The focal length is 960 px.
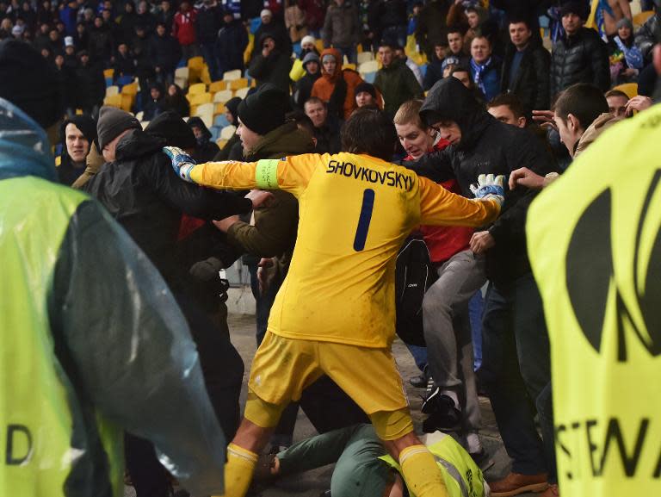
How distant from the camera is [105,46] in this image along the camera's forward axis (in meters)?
19.9

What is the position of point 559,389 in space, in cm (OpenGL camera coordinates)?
(40, -24, -167)

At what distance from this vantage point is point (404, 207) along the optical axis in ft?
13.2

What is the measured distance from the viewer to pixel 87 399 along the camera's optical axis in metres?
2.04

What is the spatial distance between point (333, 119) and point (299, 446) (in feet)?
17.2

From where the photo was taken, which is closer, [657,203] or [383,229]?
[657,203]

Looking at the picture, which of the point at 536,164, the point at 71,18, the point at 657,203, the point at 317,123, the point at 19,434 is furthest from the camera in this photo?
the point at 71,18

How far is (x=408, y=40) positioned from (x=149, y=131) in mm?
11048

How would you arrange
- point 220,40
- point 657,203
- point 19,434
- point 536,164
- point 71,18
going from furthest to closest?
point 71,18
point 220,40
point 536,164
point 19,434
point 657,203

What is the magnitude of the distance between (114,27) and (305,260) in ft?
56.1

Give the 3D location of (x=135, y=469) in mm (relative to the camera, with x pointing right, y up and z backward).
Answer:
(-852, -967, -4207)

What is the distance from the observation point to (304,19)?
17078 mm

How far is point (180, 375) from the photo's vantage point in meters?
2.09

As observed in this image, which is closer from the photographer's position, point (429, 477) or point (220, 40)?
point (429, 477)

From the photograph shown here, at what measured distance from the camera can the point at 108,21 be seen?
1995 cm

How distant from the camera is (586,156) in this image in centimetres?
162

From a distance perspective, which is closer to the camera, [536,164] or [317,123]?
[536,164]

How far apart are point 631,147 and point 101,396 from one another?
117 centimetres

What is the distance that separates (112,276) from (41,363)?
229 mm

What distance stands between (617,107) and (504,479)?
8.86ft

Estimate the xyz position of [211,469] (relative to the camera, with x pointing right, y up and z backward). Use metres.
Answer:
(-0.27, -0.50, -2.18)

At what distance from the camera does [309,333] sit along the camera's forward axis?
3922 millimetres

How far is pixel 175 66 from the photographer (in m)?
19.2
